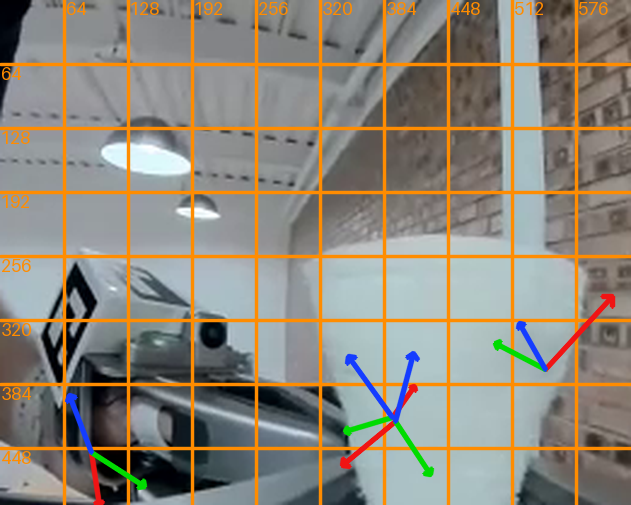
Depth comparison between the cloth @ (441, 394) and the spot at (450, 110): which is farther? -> The spot at (450, 110).
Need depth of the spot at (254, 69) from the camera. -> Roughly 223.1 cm.
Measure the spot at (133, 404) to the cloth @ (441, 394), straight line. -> Roughly 14.2 cm.
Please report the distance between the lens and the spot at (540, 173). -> Roughly 65.3 cm.
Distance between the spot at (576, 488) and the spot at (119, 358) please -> Roughly 18.6 cm.
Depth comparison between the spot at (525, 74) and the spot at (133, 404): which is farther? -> The spot at (525, 74).
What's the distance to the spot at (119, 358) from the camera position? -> Roughly 17.0 cm.
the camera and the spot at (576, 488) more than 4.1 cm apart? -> Yes.
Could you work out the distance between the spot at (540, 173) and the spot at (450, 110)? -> Roughly 73.3 cm.
